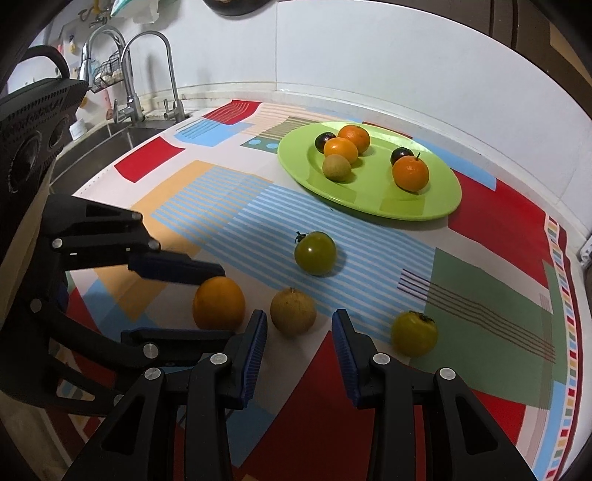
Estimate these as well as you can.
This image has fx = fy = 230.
[request] To blur out the yellow persimmon-like fruit seen at (415, 334) for privacy, which half of the image can stay sharp, right or left?
[reply] Left
[request] Which side edge, right or left, would the yellow persimmon-like fruit seen at (415, 334) leave the frame through if it took the longest horizontal path out?
[reply] Left
[request] Measuring how far the orange seen at (217, 303) is from the green tomato seen at (315, 254), with the tape's end hooked on the green tomato seen at (315, 254), which way does the tape run across the photo: left or right?
[reply] Left
[request] If the green tomato seen at (315, 254) and the orange seen at (217, 303) are sorted by x with reverse=True, which ends up last, the green tomato seen at (315, 254) or the orange seen at (217, 303)?
[reply] The orange
